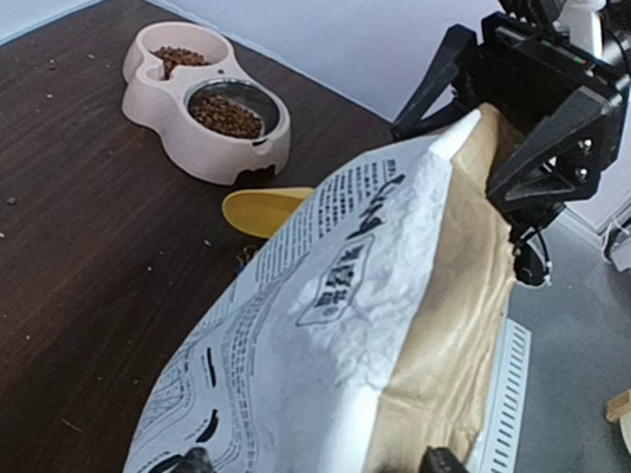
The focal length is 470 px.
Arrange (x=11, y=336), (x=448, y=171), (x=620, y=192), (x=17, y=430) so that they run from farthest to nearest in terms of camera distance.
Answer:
(x=620, y=192), (x=11, y=336), (x=17, y=430), (x=448, y=171)

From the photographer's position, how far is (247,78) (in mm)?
572

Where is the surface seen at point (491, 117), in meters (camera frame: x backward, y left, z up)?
(-0.225, -0.091, 0.061)

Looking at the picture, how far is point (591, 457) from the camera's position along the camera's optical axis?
433 millimetres

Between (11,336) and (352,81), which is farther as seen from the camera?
(352,81)

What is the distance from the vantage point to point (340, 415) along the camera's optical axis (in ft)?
0.325

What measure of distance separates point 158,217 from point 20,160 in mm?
176

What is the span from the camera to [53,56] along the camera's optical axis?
0.564m

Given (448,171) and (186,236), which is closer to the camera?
(448,171)

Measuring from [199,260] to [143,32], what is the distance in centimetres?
35.7

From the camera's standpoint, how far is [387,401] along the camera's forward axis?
0.336 feet

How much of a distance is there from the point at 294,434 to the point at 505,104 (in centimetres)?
23.7

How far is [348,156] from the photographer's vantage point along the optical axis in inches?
24.73

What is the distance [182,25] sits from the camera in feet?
2.040

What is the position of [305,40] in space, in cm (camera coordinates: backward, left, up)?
(-75.6, 1.6, 33.6)

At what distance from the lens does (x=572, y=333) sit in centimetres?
55.4

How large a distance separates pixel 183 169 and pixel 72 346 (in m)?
0.237

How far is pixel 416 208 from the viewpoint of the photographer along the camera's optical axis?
0.157 m

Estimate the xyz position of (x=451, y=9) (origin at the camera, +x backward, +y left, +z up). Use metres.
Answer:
(-0.637, -0.208, 0.347)

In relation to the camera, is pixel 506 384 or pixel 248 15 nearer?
pixel 506 384

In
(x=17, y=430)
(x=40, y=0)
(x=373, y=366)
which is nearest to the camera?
(x=373, y=366)

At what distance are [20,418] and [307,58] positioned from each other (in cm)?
69.3
